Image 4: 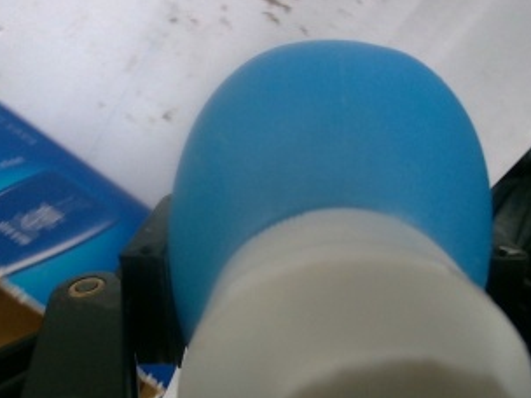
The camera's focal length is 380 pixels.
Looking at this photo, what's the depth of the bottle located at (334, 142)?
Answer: roughly 8.1 centimetres
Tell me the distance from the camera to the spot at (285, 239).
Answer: roughly 6.9 centimetres
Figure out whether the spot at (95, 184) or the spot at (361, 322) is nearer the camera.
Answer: the spot at (361, 322)
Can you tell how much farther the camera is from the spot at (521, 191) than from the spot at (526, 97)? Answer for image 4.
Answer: roughly 16.5 centimetres
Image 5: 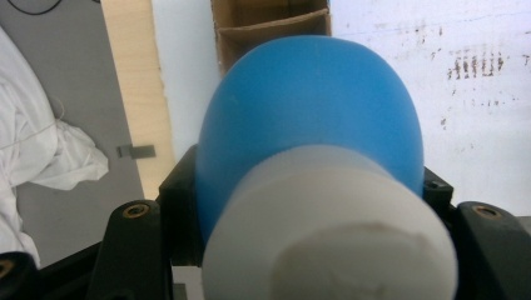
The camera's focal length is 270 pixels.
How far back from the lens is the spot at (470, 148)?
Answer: roughly 40.4 centimetres
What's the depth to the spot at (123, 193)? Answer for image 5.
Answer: roughly 122.4 centimetres
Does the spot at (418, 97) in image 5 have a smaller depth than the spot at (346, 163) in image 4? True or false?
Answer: false
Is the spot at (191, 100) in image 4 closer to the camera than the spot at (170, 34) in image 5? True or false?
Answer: true
